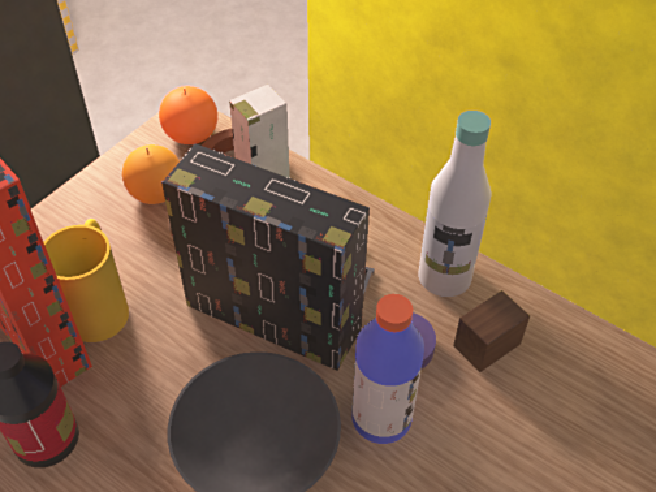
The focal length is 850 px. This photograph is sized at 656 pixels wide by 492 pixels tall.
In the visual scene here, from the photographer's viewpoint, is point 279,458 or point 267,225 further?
point 279,458

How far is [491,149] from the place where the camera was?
1275 millimetres

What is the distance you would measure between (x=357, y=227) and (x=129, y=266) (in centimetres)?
33.5

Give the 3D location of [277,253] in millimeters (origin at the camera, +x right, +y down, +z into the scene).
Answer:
(-46, 7, 771)

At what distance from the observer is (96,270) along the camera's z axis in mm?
818

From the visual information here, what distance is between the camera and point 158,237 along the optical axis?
0.989 m

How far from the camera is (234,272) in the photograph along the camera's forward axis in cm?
82.9

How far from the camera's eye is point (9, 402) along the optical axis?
0.720 metres

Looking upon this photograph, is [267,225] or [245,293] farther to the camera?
[245,293]

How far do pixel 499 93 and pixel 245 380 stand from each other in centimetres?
59.1

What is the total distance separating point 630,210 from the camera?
1184mm

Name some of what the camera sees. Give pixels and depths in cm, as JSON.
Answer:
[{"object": "bottle", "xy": [29, 405], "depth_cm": 72.6}, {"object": "mug", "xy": [93, 289], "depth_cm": 83.2}]

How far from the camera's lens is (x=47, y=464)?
2.623 ft

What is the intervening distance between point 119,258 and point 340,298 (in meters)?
0.317

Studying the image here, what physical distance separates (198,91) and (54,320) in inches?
15.16

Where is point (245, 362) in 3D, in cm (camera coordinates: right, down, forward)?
(-8.3, 11.7, 84.6)

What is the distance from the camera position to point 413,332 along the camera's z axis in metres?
0.722
